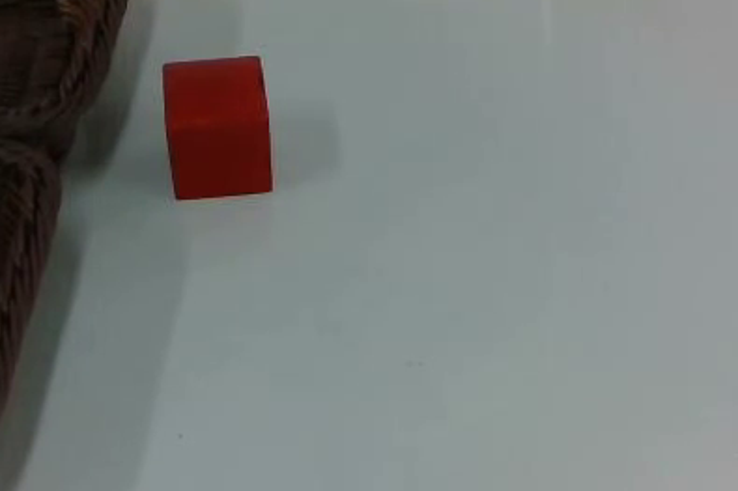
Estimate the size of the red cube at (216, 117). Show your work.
Real size ≈ 6.7 cm
Opposite edges: (212, 60), (223, 196)
Size in pixels = √((223 − 212)² + (196 − 60)²) = 136 px
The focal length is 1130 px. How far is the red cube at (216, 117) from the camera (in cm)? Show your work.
Depth = focal length × real size ÷ size in pixels = 1130 × 6.7 ÷ 136 = 55.7 cm
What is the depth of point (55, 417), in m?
0.490
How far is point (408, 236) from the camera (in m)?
0.551
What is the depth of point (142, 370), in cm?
50.4
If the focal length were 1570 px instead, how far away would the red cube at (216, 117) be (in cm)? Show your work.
Depth = focal length × real size ÷ size in pixels = 1570 × 6.7 ÷ 136 = 77.3 cm
